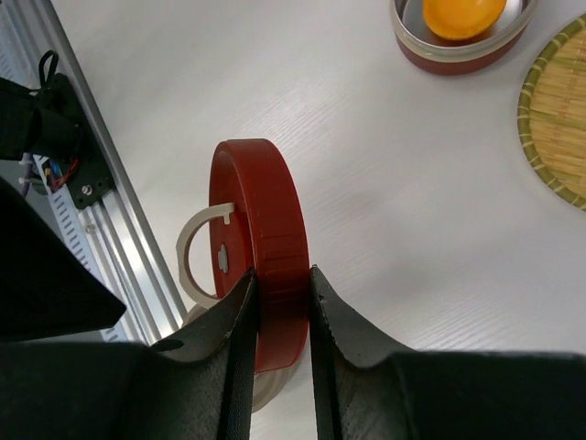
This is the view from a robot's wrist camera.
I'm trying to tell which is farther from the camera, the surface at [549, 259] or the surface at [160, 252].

surface at [160, 252]

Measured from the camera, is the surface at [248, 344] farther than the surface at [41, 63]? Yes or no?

no

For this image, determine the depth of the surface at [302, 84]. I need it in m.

0.385

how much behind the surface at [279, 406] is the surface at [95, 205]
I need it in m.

0.103

